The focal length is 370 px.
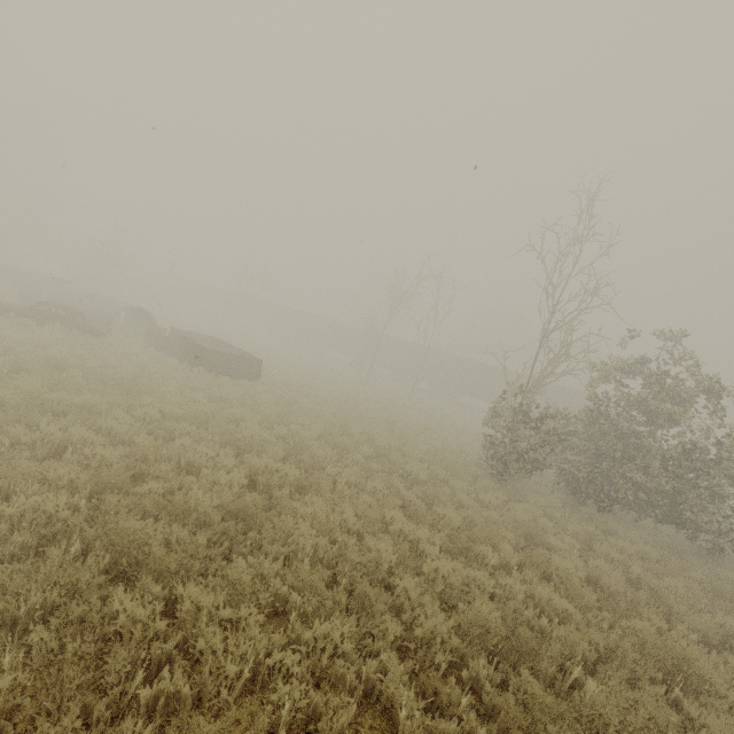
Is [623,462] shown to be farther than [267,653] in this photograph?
Yes

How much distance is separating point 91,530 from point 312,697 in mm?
3550

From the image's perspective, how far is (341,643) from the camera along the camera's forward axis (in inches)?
174

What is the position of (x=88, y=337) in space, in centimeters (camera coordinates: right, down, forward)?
(-1184, -125, 1562)

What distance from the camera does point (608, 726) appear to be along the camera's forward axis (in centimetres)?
419

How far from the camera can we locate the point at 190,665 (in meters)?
3.85

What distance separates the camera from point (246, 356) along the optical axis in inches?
703

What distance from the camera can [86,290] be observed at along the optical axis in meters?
22.2

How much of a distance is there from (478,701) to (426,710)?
2.95ft

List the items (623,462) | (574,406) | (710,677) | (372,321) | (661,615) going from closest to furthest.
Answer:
(710,677)
(661,615)
(623,462)
(372,321)
(574,406)

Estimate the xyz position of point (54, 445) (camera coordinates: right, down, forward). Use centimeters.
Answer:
(-584, 147, 686)

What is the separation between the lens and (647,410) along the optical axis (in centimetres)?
1299

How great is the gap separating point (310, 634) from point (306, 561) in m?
1.02

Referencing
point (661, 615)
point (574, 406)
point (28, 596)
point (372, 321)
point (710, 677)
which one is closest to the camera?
point (28, 596)

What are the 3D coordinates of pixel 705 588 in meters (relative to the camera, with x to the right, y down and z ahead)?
(8.67, 5.68, 9.39)

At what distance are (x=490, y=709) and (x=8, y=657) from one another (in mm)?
4960

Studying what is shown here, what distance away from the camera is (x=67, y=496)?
490 cm

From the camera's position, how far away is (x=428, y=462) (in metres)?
13.3

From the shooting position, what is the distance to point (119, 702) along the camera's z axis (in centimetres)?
322

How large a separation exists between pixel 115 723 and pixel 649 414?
1450 cm

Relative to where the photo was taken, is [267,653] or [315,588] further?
[315,588]

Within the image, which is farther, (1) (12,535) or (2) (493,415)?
(2) (493,415)

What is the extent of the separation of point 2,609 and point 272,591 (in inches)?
106
